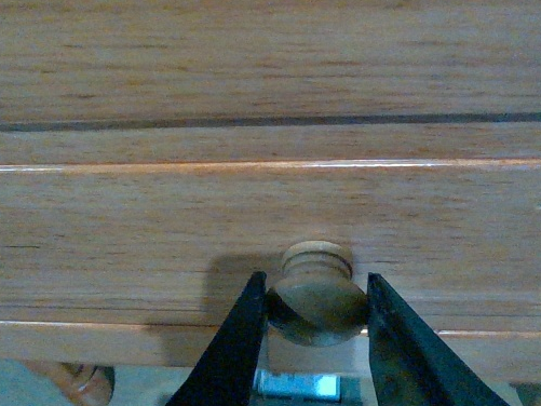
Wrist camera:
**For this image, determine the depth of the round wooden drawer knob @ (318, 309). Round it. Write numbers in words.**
Nine centimetres.

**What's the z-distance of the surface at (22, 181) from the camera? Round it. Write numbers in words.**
Ten centimetres.

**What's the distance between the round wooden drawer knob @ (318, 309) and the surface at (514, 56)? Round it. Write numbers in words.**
Six centimetres.

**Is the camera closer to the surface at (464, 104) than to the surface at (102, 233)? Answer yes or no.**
Yes.

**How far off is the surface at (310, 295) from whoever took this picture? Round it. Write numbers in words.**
Nine centimetres.

